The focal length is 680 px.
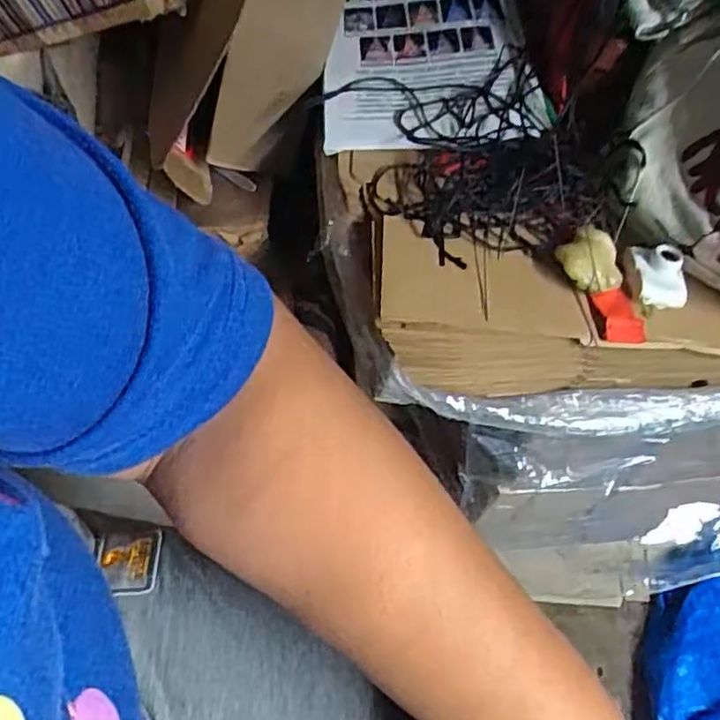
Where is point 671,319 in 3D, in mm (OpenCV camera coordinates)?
(194, -25, 420)

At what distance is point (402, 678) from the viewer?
0.749 ft

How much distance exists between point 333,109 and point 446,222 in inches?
4.81

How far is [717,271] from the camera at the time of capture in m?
0.400

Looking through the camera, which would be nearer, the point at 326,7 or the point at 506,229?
the point at 506,229

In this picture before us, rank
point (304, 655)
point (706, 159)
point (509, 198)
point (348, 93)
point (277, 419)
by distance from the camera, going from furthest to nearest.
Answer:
point (348, 93) → point (509, 198) → point (706, 159) → point (304, 655) → point (277, 419)

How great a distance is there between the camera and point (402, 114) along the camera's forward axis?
471mm

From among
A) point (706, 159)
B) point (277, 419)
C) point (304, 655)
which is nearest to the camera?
point (277, 419)

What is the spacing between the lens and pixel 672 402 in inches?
16.35

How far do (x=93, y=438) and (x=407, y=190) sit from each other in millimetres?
301

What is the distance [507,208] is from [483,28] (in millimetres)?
174

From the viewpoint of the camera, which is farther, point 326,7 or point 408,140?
point 326,7

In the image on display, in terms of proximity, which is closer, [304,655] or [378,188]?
[304,655]

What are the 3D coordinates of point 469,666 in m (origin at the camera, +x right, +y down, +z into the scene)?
(0.036, 0.100, 0.221)

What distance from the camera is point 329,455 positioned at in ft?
0.732

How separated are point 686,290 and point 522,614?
263mm

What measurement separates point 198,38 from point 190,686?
16.04 inches

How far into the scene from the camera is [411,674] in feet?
0.740

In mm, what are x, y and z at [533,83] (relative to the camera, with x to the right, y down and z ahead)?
(122, -195, 477)

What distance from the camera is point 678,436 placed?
42.3cm

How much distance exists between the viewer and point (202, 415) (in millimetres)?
218

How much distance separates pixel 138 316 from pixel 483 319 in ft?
0.824

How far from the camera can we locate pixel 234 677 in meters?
0.306
